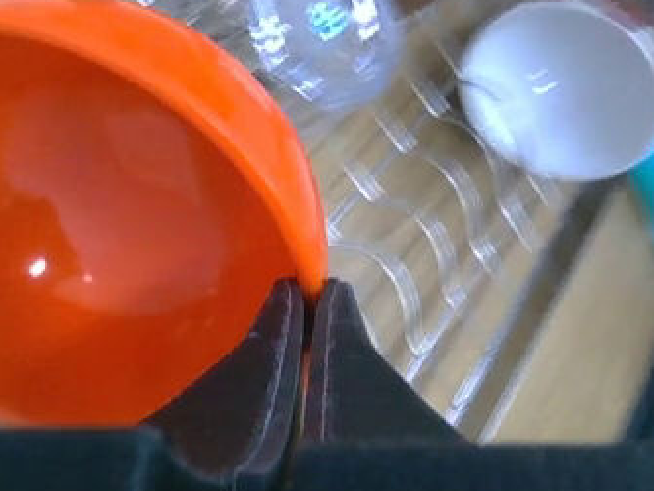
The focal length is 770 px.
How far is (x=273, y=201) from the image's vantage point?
0.417 ft

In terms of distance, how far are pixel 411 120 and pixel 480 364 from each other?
6.29 inches

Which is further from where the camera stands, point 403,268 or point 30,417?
point 403,268

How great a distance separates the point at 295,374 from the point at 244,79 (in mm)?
62

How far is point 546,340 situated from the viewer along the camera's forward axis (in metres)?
0.533

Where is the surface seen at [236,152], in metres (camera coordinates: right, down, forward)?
(-0.014, -0.015, 0.122)

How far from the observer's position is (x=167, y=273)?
18.6 cm

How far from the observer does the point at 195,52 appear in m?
0.133

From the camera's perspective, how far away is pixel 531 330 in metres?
0.524

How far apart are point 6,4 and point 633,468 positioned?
119mm

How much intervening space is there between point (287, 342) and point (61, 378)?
8.9 cm

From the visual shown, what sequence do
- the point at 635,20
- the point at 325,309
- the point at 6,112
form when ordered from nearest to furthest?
the point at 325,309, the point at 6,112, the point at 635,20

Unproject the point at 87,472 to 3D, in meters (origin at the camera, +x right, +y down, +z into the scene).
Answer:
(-0.010, 0.010, 0.034)

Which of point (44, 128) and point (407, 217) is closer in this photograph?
point (44, 128)

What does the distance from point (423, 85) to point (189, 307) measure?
34.6 cm

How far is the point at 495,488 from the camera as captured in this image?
0.107ft

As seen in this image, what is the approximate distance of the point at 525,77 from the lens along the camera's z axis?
0.440 metres

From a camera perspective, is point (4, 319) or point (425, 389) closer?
point (4, 319)

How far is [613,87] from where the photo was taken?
405 millimetres

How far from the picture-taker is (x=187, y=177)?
0.583ft

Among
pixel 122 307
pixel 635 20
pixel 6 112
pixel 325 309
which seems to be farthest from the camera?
pixel 635 20

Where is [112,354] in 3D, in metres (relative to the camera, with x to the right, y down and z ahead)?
(-0.050, 0.025, 0.184)

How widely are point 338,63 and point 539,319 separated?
32.2cm
